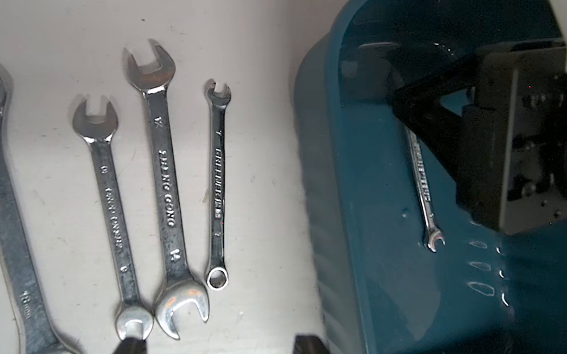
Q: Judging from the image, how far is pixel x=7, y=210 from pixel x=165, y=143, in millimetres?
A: Roughly 86 mm.
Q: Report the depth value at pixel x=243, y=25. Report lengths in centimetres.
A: Roughly 22.9 cm.
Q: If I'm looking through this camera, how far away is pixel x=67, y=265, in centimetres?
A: Roughly 19.2 cm.
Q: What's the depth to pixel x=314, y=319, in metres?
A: Roughly 0.249 m.
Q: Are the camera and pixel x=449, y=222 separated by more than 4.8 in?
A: Yes.
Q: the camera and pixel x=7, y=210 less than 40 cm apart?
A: Yes.
